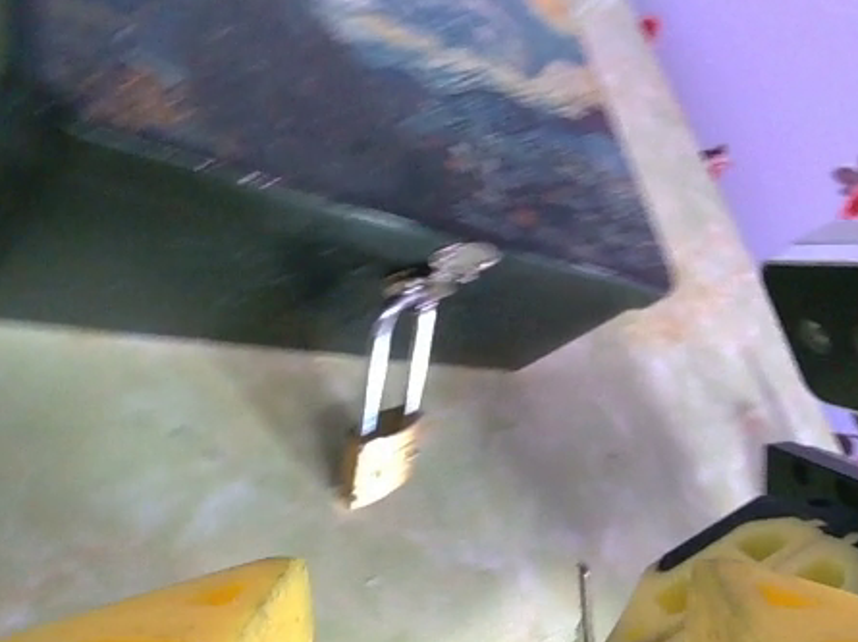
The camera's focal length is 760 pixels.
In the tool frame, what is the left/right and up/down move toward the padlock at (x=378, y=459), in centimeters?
left by 3.9cm; down by 8.9cm

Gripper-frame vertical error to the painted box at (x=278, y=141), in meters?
up by 0.020m

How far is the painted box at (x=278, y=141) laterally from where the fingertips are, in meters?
left by 0.053m

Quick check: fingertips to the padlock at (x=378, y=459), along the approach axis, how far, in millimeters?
121mm

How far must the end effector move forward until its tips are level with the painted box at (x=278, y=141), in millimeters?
106mm

